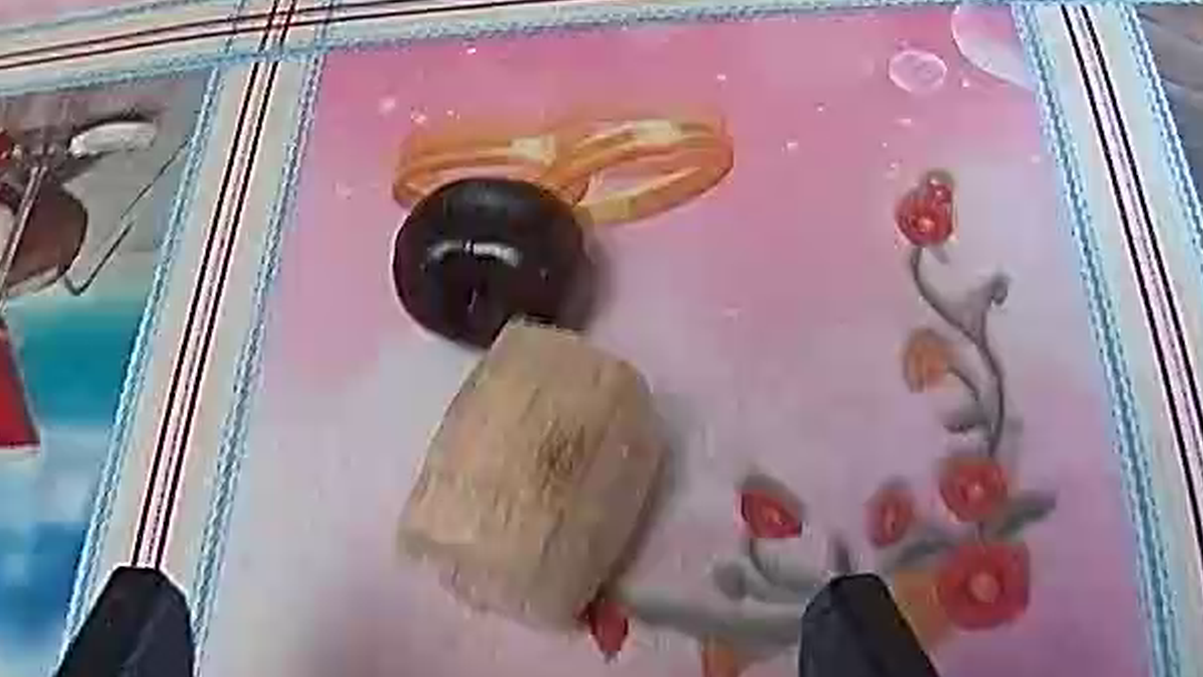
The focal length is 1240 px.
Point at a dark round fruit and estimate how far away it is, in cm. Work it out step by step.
Pixel: (490, 254)
Opposite edges: (393, 262), (587, 262)
Size in pixels = 587 - 393 = 194 px
True size ≈ 2.7 cm
Distance from the camera = focal length · true size / size in pixels = 1240 · 2.7 / 194 = 17.3 cm
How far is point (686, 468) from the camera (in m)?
0.16
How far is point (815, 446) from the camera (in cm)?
15.9
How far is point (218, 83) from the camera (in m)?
0.23
